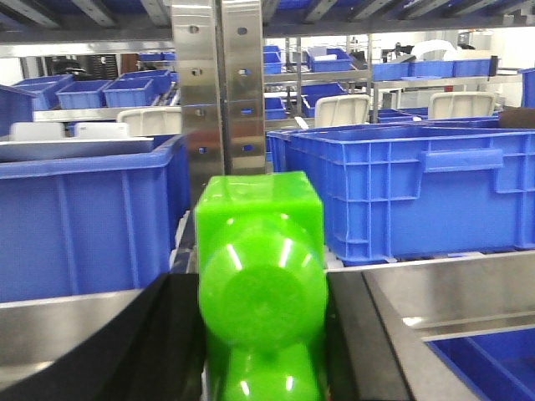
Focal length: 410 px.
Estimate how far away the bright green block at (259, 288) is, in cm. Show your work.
Real span ≈ 2.8 cm
Endpoints: (198, 291), (327, 285)
Span in the image = √((327 − 198)² + (291 − 285)²) = 129 px
Depth = focal length × real span / span in the image = 410 × 2.8 / 129 = 8.9 cm
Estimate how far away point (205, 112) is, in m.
0.506
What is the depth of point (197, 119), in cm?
50.7
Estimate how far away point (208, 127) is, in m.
0.511
